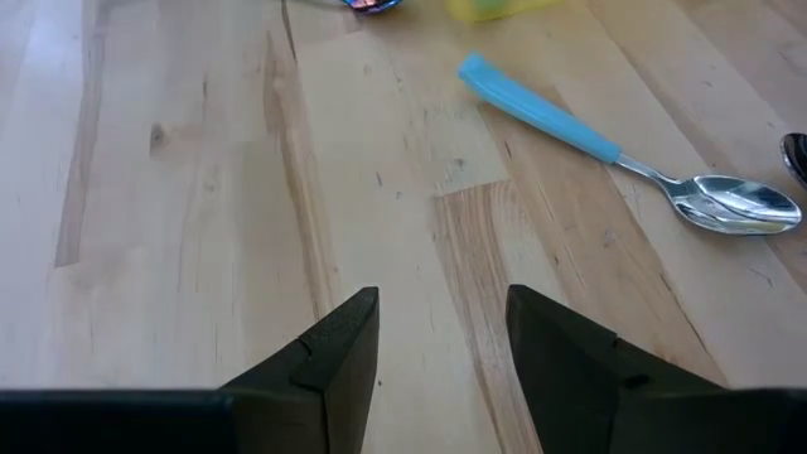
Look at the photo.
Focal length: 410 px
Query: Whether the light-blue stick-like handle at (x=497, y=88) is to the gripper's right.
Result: Yes
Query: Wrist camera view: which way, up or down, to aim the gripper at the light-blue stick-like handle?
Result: Up
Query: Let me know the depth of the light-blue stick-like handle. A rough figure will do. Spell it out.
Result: Two hundred one millimetres
